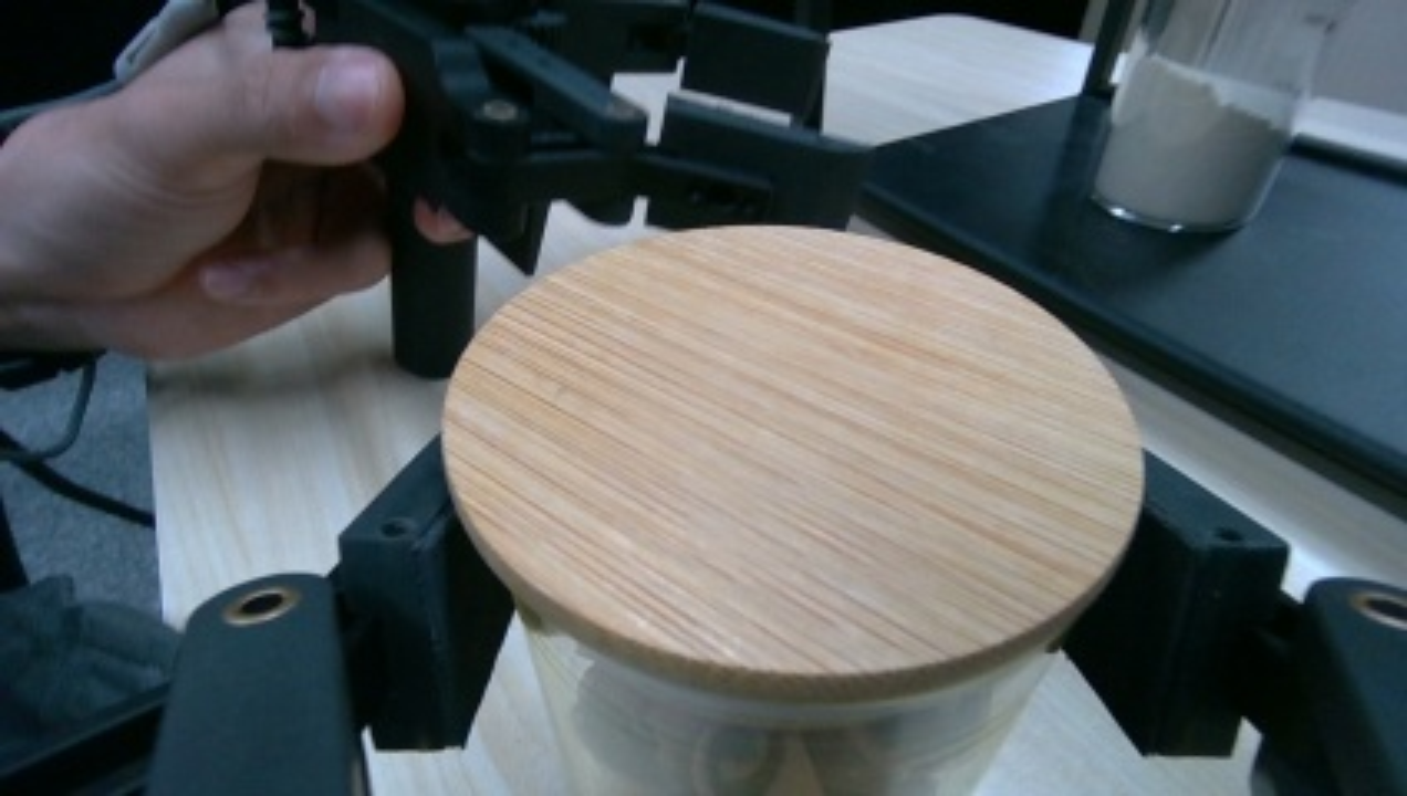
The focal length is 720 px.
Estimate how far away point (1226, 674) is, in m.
0.069
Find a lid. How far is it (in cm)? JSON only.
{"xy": [791, 452], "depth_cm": 6.1}
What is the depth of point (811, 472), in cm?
6.0
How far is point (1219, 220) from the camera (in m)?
0.265
